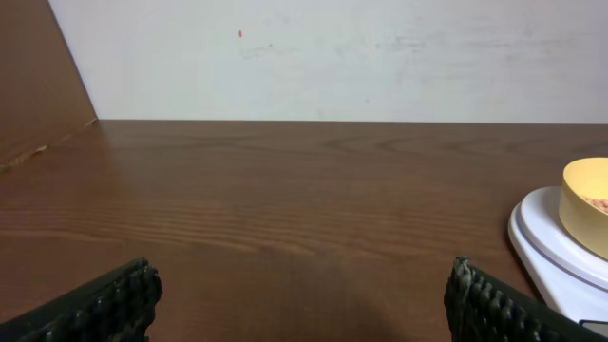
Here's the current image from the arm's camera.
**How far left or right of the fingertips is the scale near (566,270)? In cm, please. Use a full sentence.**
The left-right offset of the scale near (566,270) with respect to the end effector is 21.7 centimeters to the right.

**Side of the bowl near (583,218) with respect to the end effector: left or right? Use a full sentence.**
Relative to the end effector, the bowl near (583,218) falls on the right.

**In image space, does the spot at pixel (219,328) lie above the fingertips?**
No.

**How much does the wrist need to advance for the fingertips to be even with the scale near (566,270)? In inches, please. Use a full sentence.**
The along-axis distance from the fingertips to the scale near (566,270) works out to 4.8 inches.

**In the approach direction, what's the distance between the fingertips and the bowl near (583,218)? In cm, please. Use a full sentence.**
The approach depth from the fingertips to the bowl near (583,218) is about 13.4 centimeters.

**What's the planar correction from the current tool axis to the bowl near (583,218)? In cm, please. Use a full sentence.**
To center the bowl near (583,218) on the tool axis, the gripper moves 22.4 centimeters to the right and 7.1 centimeters down.

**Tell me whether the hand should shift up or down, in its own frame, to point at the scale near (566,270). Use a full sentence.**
In the gripper frame, the vertical direction toward the scale near (566,270) is down.

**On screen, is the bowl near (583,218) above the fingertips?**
Yes.

